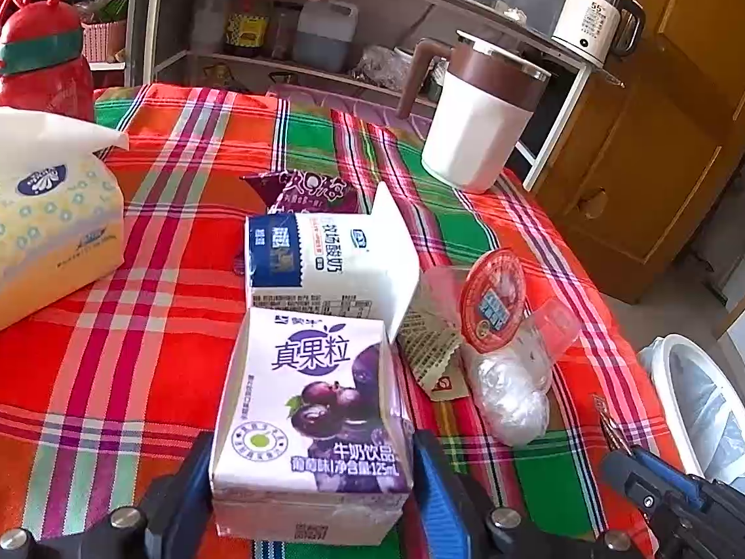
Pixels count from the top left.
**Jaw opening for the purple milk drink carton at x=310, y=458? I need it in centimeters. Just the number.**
5

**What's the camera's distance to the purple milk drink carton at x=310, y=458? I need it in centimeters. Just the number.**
10

